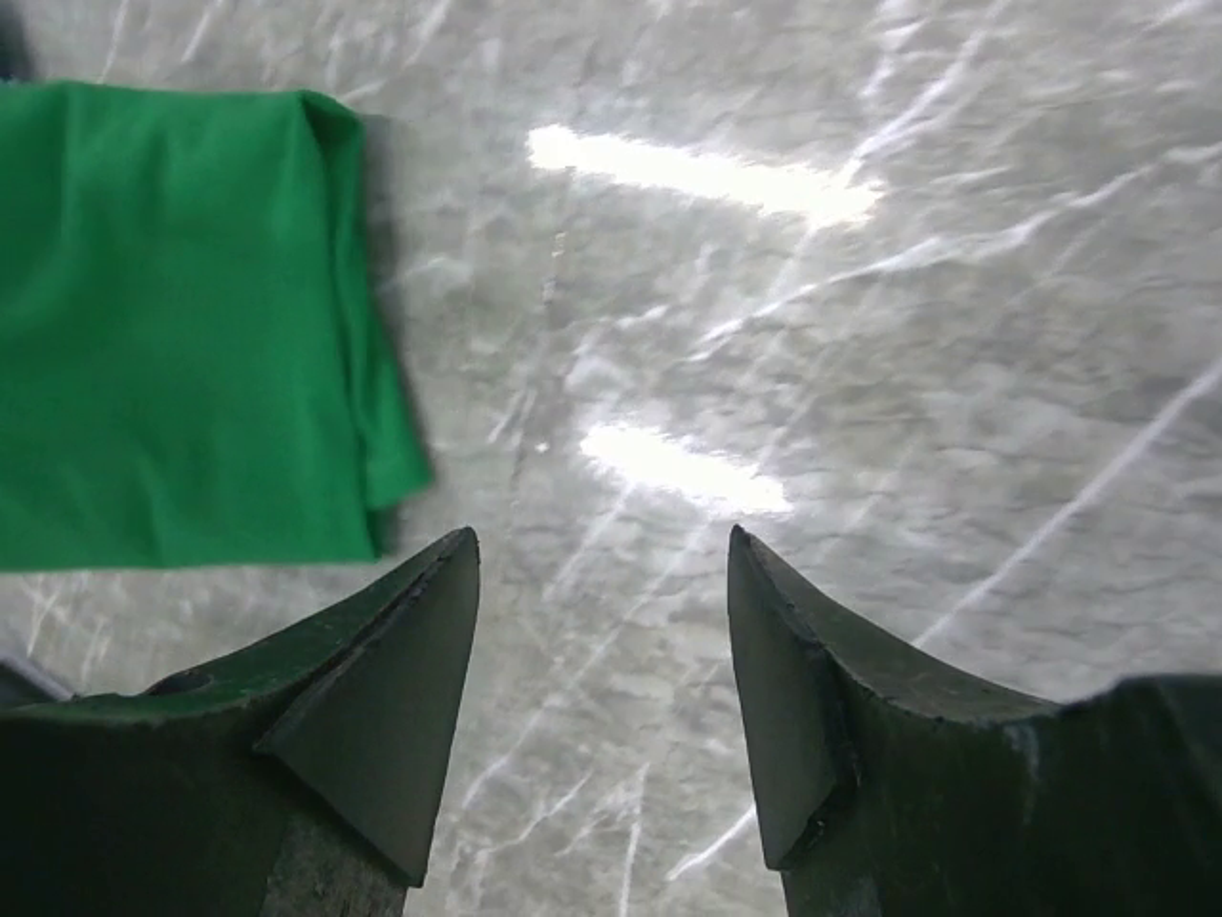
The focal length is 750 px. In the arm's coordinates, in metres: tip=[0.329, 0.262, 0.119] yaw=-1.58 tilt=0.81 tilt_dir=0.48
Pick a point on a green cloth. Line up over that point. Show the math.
Green cloth: pixel (205, 409)
Going straight down, the gripper lands at: (756, 457)
Gap right in the picture ~ -0.210 m
Gap up in the picture ~ 0.008 m
Picture right, in the arm's axes = (cos(yaw), sin(yaw)) = (cos(-1.58), sin(-1.58)) = (-0.009, -1.000)
Picture up, in the arm's axes = (-sin(yaw), cos(yaw)) = (1.000, -0.009)
Move = gap right * picture right + gap up * picture up = -0.210 * (-0.009, -1.000) + 0.008 * (1.000, -0.009) = (0.010, 0.210) m
Target = tip + move = (0.329, 0.262) + (0.010, 0.210) = (0.339, 0.472) m
Length of the move = sqrt(0.010**2 + 0.210**2) = 0.210 m
Lined up before moving (within 0.02 m)? 0.210 >= 0.02, so no
